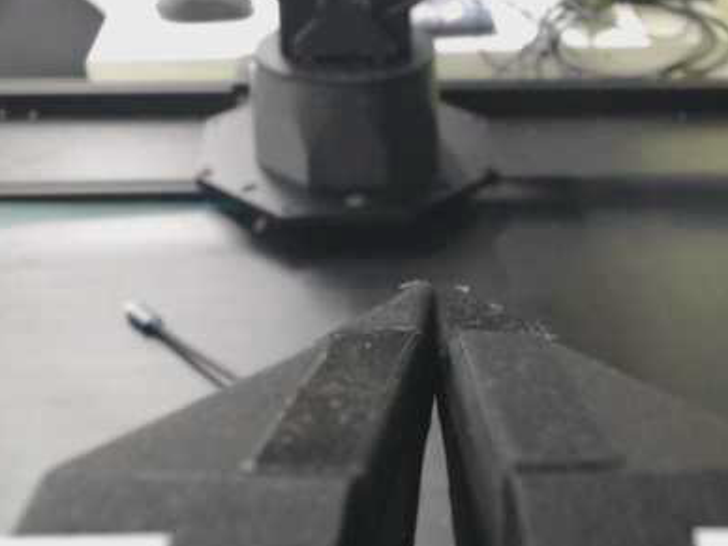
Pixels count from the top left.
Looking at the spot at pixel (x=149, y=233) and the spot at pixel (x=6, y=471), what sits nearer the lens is the spot at pixel (x=6, y=471).
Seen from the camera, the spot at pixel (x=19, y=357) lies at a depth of 0.552 metres.
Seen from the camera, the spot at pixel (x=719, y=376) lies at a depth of 0.533 metres.
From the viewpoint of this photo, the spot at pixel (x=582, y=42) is 1.032 metres away.
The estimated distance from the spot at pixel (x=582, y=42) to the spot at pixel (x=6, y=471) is 0.694 metres.
